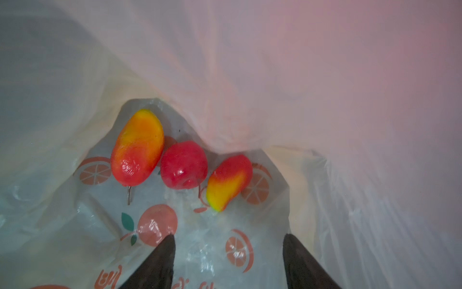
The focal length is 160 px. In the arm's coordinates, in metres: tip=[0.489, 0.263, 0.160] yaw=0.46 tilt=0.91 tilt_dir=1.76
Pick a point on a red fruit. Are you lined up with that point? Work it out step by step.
Red fruit: pixel (184, 165)
Going straight down, the gripper lands at: (195, 229)
Offset right in the image ≈ -0.026 m
Offset up in the image ≈ 0.067 m
Image right, in the arm's axes = (cos(yaw), sin(yaw)) = (cos(0.46), sin(0.46)) = (0.896, 0.444)
Image up, in the arm's axes = (-sin(yaw), cos(yaw)) = (-0.444, 0.896)
Move = offset right · image right + offset up · image up = -0.026 · (0.896, 0.444) + 0.067 · (-0.444, 0.896) = (-0.053, 0.048) m
New position = tip + move = (0.489, 0.263) + (-0.053, 0.048) = (0.436, 0.311) m
Length of the move = √((-0.053)² + 0.048²) = 0.072 m
Lined up (within 0.02 m)? 0.072 ≥ 0.02, so no
